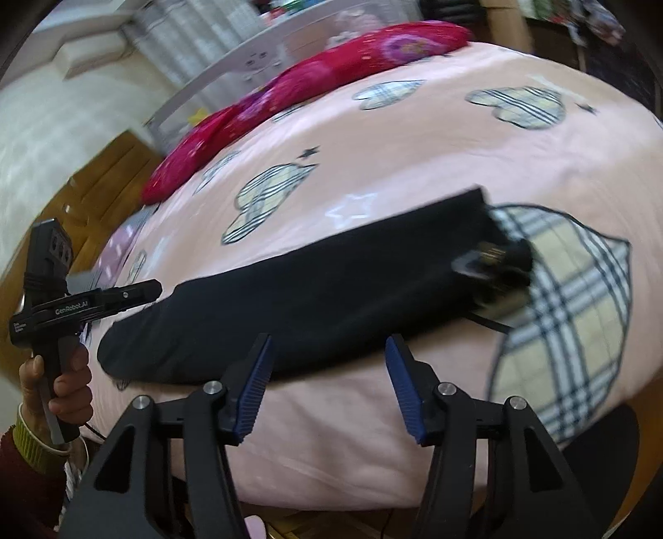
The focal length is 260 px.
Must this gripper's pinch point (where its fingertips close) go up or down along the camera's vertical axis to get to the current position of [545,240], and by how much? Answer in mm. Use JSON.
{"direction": "up", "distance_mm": 64}

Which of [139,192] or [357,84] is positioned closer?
[357,84]

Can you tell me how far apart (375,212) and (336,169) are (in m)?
0.14

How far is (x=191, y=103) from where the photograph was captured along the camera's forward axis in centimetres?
133.1

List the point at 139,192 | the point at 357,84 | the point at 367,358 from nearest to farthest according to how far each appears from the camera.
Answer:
the point at 367,358 < the point at 357,84 < the point at 139,192

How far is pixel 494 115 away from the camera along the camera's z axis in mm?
274

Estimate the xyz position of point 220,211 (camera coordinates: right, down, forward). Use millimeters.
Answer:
(-238, -138, 518)

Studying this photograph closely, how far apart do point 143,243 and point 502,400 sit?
3.414ft

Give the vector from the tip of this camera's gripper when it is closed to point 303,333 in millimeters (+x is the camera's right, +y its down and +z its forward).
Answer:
(-21, 13, 78)

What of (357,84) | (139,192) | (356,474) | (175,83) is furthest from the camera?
(175,83)

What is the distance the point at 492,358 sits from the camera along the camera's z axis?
0.14 meters

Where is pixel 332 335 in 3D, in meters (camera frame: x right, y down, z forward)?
(0.004, 0.048, 0.194)

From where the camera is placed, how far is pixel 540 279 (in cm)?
14.2

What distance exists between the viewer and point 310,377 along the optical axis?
0.20 m

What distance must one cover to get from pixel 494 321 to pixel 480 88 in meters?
0.49

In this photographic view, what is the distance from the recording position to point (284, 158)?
20.37 inches

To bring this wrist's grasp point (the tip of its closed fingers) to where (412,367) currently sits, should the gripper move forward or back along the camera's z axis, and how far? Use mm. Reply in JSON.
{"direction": "back", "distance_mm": 43}

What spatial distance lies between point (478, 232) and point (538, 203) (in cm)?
9.0

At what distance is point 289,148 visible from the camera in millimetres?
538

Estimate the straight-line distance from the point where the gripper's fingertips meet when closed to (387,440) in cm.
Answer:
8.5

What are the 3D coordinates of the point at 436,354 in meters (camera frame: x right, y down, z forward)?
(0.075, 0.056, 0.160)

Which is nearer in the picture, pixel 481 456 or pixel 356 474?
pixel 481 456

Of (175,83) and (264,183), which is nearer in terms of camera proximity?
(264,183)

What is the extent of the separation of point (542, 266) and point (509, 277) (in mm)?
48

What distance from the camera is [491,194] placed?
20.6cm

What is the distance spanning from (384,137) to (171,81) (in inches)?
103.92

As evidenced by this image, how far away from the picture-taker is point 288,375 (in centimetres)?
20.5
